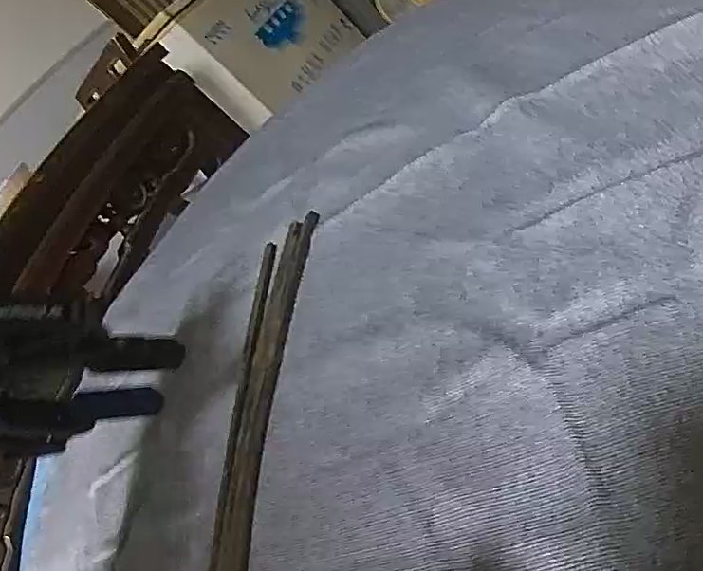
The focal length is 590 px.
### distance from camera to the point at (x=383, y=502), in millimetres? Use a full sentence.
The range from the camera to the point at (x=383, y=502) is 194 mm.

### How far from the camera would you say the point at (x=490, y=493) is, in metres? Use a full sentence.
The range from the camera to the point at (x=490, y=493) is 0.165 m.

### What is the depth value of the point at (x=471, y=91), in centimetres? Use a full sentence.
Seen from the camera, the point at (x=471, y=91) lies at a depth of 35.9 cm.

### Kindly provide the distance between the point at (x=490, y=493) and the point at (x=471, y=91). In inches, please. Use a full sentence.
Measured point to point, the point at (x=490, y=493) and the point at (x=471, y=91) are 10.8 in apart.

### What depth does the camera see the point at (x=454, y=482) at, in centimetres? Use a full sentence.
Measured from the camera, the point at (x=454, y=482) is 17.8 cm away.

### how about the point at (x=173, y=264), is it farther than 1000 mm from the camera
no

